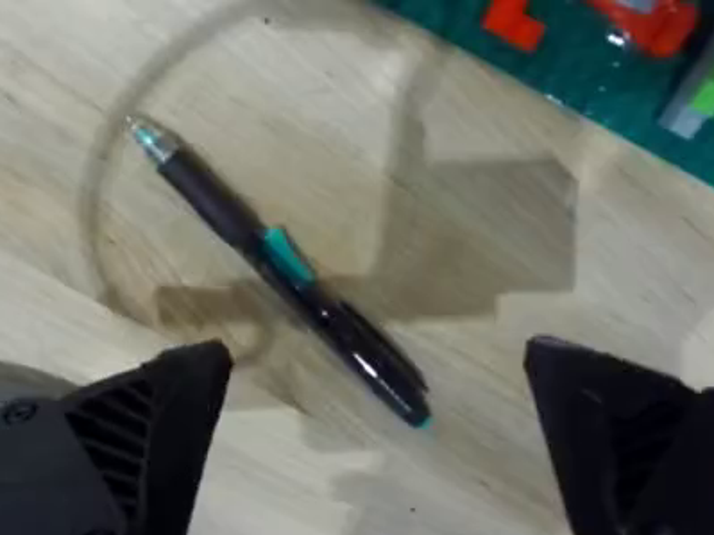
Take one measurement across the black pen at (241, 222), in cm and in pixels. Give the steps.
Actual size ≈ 14.2 cm
Edges: (136, 116), (431, 414)
Apparent size = √((431 - 136)² + (414 - 116)²) = 419 px
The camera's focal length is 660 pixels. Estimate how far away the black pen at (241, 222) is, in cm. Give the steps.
Distance from the camera = focal length × actual size / apparent size = 660 × 14.2 / 419 = 22.4 cm
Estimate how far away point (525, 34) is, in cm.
18.9
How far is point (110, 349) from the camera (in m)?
0.233
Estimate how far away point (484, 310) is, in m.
0.234
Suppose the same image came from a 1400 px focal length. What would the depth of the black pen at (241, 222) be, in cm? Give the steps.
Distance from the camera = focal length × actual size / apparent size = 1400 × 14.2 / 419 = 47.4 cm
